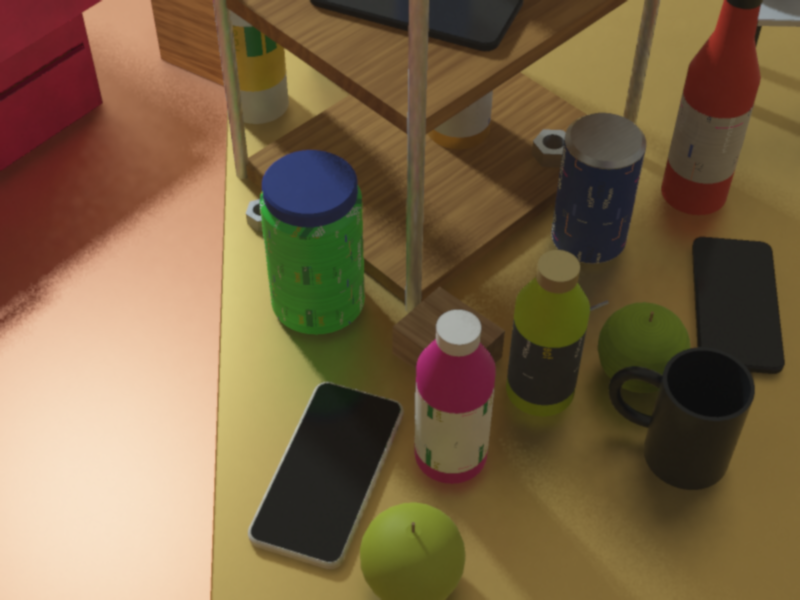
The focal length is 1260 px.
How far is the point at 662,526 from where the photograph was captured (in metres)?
0.927

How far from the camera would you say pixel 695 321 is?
3.454 ft

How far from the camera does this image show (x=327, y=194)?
0.946 m

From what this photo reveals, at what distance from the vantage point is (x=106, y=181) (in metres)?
2.036

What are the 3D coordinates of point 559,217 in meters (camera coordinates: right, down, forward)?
(0.136, -0.070, 1.074)

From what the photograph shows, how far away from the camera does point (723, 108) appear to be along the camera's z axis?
103.6 centimetres

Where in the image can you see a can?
(597, 186)

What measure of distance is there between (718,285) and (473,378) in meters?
0.307

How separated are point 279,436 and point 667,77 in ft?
1.839

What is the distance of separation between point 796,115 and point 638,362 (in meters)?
0.399

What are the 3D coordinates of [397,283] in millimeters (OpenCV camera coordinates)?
(-2, -14, 1058)

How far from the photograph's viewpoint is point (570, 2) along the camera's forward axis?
996 millimetres

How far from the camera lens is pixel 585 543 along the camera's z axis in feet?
3.010

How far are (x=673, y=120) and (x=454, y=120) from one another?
0.228 meters

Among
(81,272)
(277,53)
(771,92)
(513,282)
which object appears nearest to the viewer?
(513,282)

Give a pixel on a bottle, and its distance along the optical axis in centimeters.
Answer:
(548,337), 91.4 centimeters

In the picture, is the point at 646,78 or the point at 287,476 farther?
the point at 646,78

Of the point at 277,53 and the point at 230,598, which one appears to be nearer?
the point at 230,598

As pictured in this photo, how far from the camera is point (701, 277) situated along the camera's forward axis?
3.521ft
